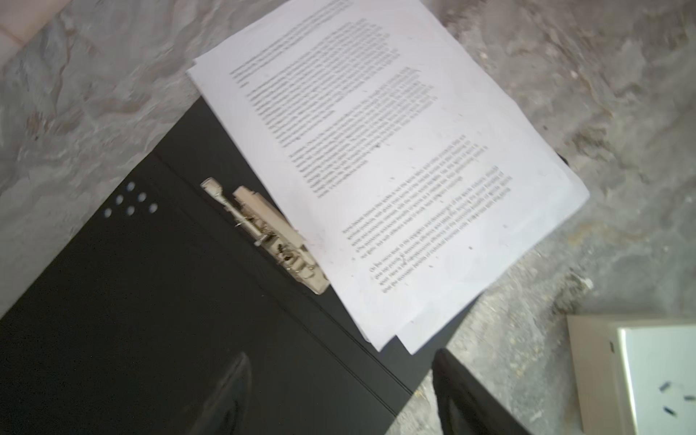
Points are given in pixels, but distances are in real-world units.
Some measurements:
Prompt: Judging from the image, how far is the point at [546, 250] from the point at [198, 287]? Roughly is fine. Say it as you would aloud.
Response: Thirty centimetres.

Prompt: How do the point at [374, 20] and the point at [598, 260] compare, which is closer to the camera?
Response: The point at [598, 260].

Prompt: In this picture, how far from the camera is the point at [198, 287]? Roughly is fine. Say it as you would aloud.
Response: Twenty-one centimetres.

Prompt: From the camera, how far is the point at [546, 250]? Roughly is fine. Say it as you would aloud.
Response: Twenty-one centimetres.

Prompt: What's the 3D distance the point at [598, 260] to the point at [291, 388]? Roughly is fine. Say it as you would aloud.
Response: Twenty-eight centimetres.

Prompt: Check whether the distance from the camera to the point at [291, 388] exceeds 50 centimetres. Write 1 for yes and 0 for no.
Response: 0

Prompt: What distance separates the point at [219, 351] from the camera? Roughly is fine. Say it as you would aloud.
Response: Twenty centimetres.

